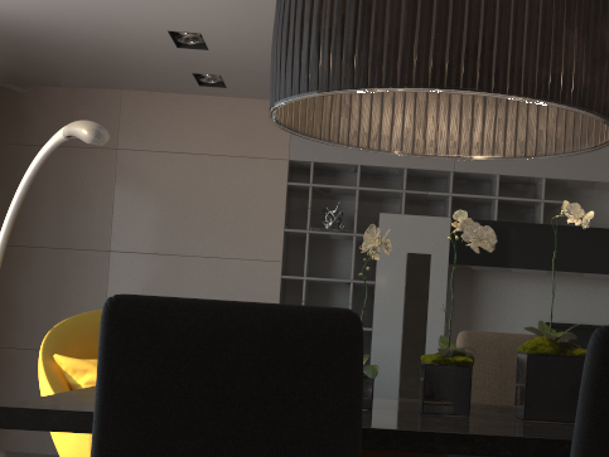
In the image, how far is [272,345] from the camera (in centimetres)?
157

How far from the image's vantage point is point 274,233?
760cm

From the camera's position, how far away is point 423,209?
794 cm

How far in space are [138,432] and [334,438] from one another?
0.92 feet

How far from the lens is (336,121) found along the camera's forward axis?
260 centimetres

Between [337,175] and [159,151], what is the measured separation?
1257 mm

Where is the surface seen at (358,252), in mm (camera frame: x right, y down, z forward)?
(390, 172, 7927)

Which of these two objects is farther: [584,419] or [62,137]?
[62,137]

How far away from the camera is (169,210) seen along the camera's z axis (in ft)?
25.1

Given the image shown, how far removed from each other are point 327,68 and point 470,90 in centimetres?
31

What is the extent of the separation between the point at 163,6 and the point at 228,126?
81.0 inches

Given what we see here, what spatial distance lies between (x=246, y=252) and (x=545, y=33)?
549 centimetres

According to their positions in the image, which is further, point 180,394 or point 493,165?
point 493,165

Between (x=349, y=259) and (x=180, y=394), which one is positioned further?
(x=349, y=259)

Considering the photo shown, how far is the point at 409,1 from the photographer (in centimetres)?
219

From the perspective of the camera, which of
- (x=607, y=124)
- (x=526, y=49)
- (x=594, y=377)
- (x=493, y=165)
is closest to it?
(x=594, y=377)

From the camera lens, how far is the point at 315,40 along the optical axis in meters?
2.30

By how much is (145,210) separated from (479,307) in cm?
243

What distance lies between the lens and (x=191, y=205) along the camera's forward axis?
7.64 metres

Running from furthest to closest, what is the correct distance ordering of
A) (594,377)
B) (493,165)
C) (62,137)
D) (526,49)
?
(493,165) → (62,137) → (526,49) → (594,377)

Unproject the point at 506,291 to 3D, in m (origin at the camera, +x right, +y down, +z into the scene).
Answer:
(1.45, 0.45, 7.89)

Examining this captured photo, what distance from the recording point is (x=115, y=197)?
766 cm

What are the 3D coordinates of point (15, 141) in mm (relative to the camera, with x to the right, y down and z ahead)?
(-1961, -587, 7847)
